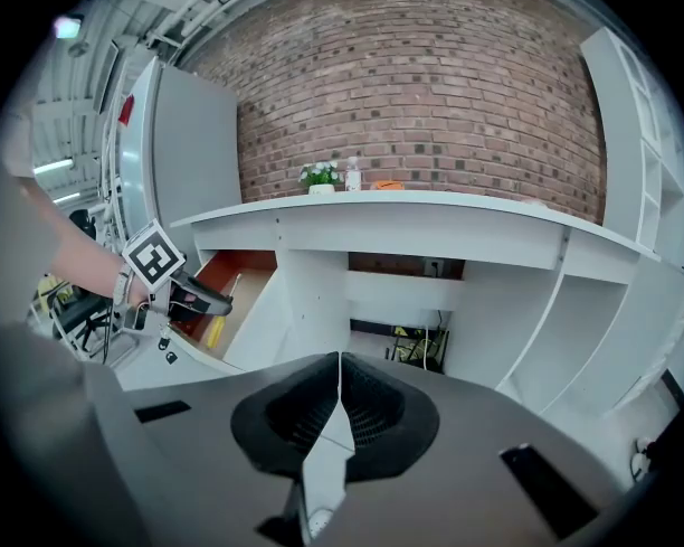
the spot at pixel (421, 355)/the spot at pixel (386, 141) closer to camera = The spot at pixel (386, 141)
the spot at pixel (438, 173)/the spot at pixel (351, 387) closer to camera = The spot at pixel (351, 387)
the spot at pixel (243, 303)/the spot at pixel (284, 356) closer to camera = The spot at pixel (284, 356)
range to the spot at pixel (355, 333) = 97.1 centimeters
